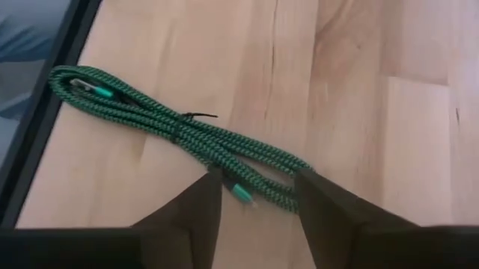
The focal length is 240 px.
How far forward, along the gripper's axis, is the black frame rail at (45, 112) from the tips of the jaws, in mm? About 46 mm.
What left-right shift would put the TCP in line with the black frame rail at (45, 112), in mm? 128 mm left.
